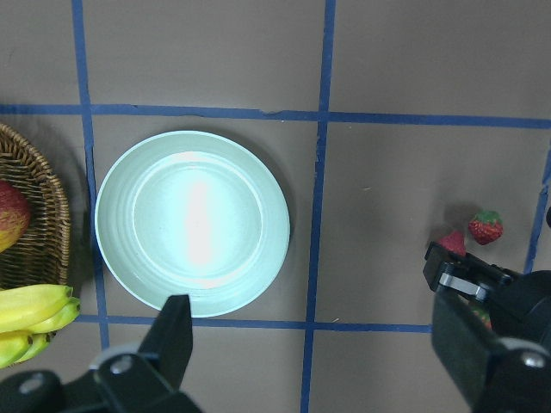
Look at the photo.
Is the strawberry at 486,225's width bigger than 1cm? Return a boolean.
true
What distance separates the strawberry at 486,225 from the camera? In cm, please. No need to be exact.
approximately 41cm
